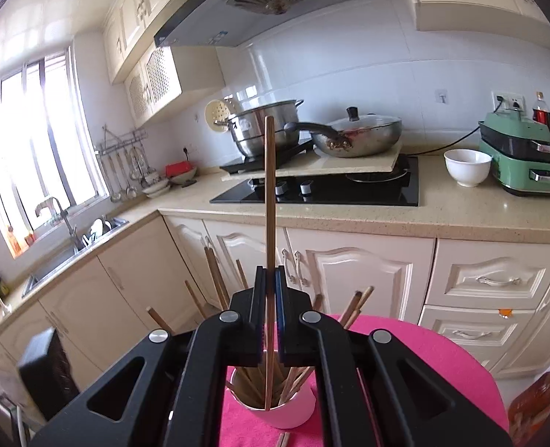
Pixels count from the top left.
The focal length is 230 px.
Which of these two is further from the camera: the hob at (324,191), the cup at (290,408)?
The hob
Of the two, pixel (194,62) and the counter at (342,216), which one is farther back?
Pixel (194,62)
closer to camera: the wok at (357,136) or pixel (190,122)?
The wok at (357,136)
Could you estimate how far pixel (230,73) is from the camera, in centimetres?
109.7cm
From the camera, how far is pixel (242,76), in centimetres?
107.6cm
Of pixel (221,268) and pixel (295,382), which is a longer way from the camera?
Pixel (221,268)
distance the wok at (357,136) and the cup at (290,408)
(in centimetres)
61.2cm
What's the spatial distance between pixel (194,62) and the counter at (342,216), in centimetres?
115.2cm
